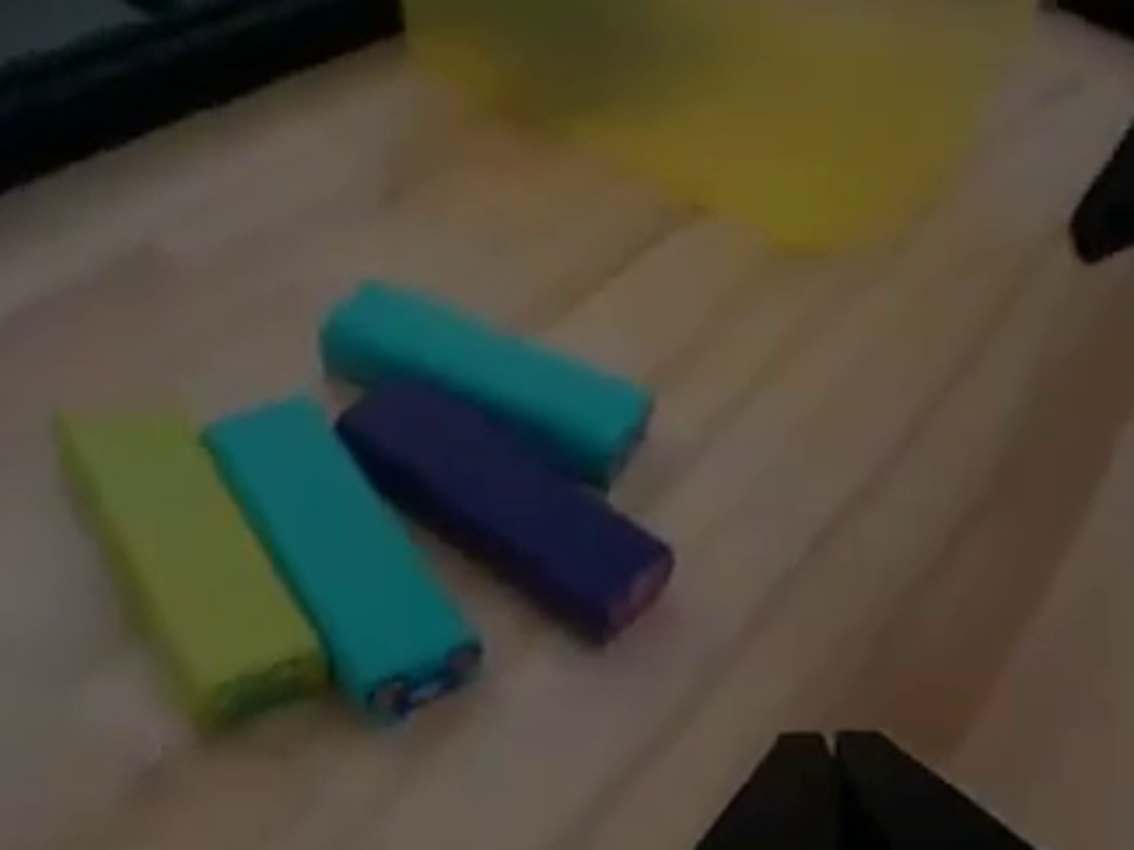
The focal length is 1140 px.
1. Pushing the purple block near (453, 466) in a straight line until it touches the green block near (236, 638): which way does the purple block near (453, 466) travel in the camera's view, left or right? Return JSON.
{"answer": "left"}
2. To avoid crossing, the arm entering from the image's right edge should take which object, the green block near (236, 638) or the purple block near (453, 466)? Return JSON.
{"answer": "the purple block"}
